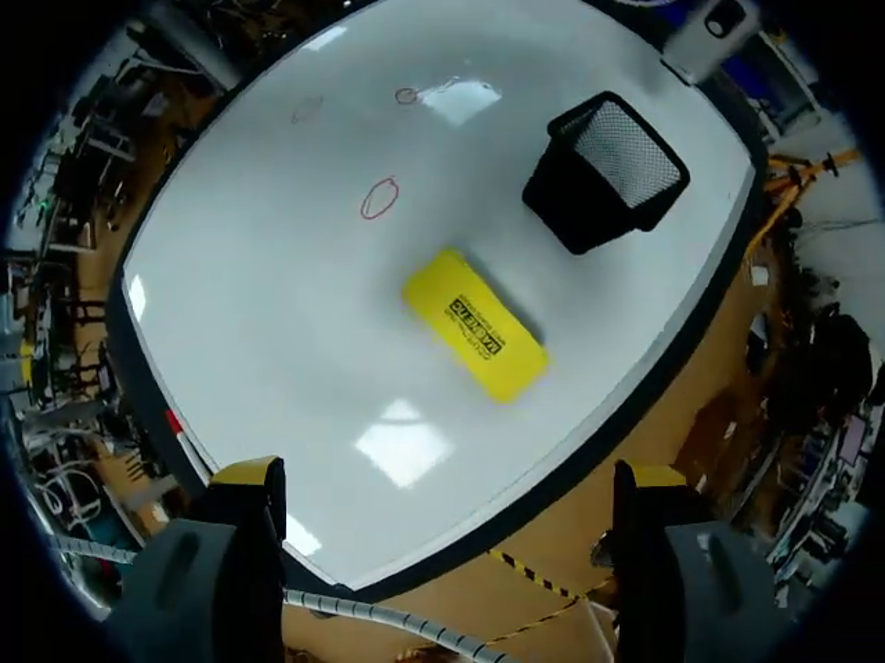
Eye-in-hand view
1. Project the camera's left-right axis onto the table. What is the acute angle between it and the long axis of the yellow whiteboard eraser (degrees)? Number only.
47
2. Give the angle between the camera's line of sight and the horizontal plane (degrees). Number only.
87
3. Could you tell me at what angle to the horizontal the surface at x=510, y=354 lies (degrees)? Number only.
1
